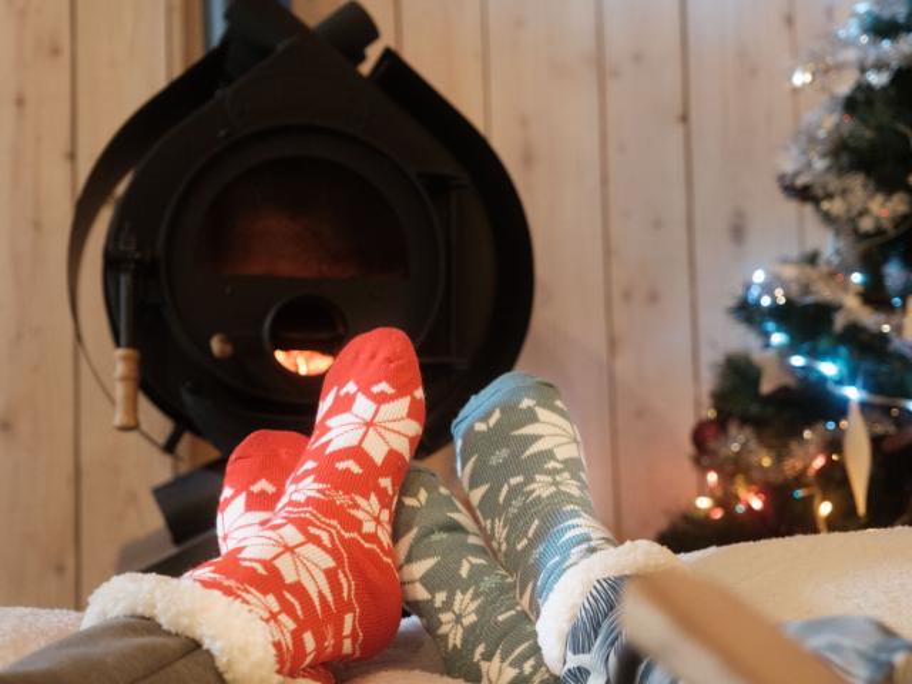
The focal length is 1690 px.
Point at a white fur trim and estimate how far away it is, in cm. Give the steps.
Pixel: (584, 583)
Edges: (539, 637), (654, 542)
Size in the image = sqrt((654 - 539)^2 + (637 - 542)^2) = 149 px
Physical size ≈ 10.9 cm
Distance = focal length * physical size / size in the image = 1690 * 10.9 / 149 = 123.6 cm
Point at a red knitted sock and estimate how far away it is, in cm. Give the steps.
Pixel: (255, 483)
Edges: (218, 549), (285, 431)
Size in the image = sqrt((285 - 218)^2 + (549 - 431)^2) = 136 px
Physical size ≈ 12.1 cm
Distance = focal length * physical size / size in the image = 1690 * 12.1 / 136 = 150.4 cm
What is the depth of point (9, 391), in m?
2.143
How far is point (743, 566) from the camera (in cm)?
137.1
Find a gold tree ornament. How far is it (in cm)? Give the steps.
Pixel: (858, 456)
Edges: (854, 401), (861, 516)
Size in the image = sqrt((861 - 854)^2 + (516 - 401)^2) = 115 px
Physical size ≈ 13.5 cm
Distance = focal length * physical size / size in the image = 1690 * 13.5 / 115 = 198.4 cm
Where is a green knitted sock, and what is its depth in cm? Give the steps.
Pixel: (539, 505)
Edges: (493, 382), (562, 664)
Size in the image = sqrt((562 - 493)^2 + (664 - 382)^2) = 290 px
Physical size ≈ 24.9 cm
Distance = focal length * physical size / size in the image = 1690 * 24.9 / 290 = 145.1 cm
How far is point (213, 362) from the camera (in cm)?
192.0
